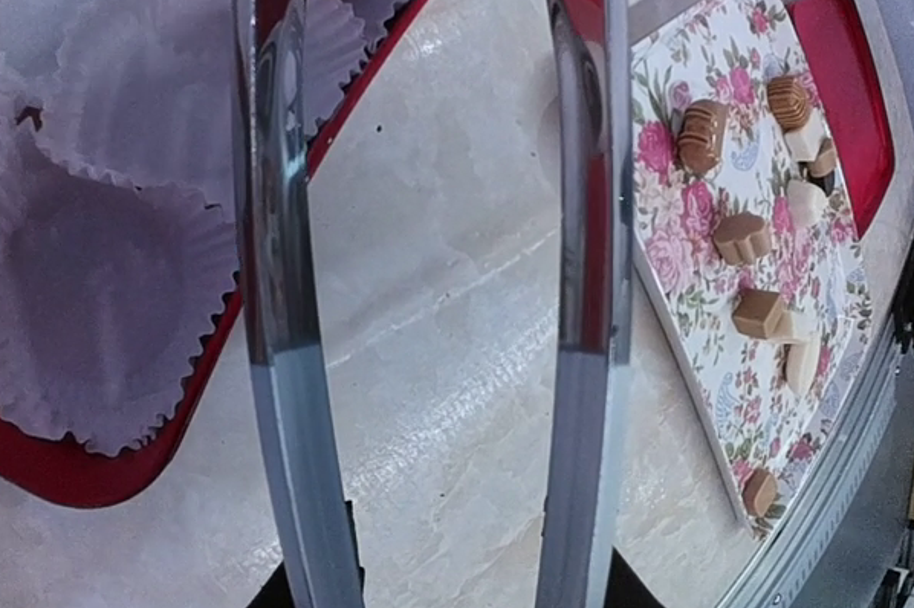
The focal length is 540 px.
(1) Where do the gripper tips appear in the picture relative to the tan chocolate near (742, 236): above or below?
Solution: The gripper tips appear below the tan chocolate near (742, 236) in the picture.
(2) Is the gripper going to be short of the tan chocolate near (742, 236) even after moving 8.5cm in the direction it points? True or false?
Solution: true
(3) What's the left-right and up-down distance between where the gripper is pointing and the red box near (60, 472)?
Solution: That's 7.7cm left and 1.2cm up.
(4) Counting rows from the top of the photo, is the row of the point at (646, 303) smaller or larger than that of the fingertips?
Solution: The row number is smaller for the point at (646, 303).
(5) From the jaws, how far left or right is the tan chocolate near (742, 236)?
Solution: Probably 13.7cm right.
